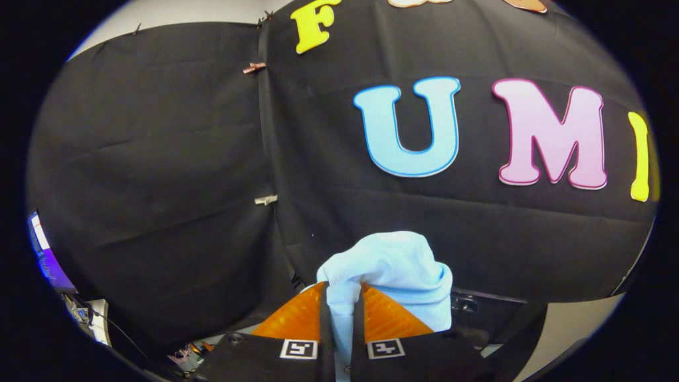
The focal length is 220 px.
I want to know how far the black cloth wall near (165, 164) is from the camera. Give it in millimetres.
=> 613mm
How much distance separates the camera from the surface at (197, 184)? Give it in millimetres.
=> 718mm
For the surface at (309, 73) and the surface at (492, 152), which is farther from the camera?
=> the surface at (309, 73)
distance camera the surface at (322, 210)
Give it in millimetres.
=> 881mm
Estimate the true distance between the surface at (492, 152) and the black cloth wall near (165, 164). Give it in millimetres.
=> 1049mm
